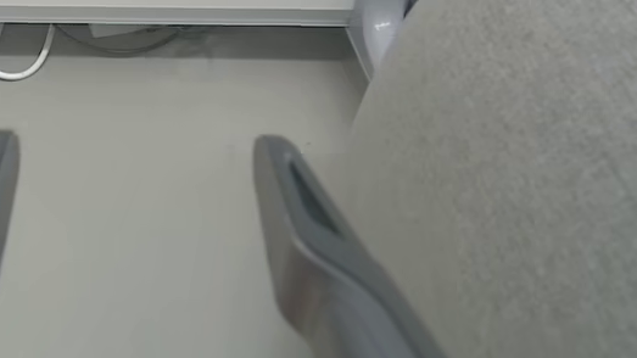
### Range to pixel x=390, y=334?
I'd estimate 7.4 centimeters.

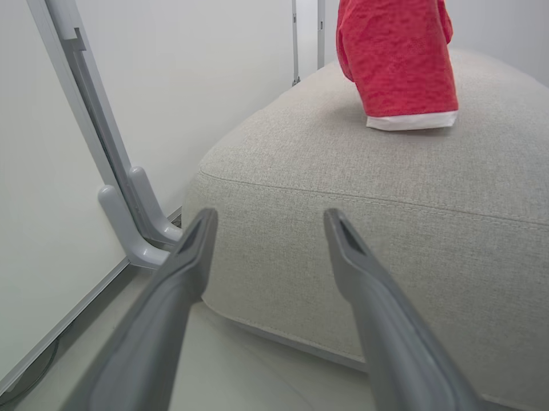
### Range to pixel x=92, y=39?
I'd estimate 46.3 centimeters.

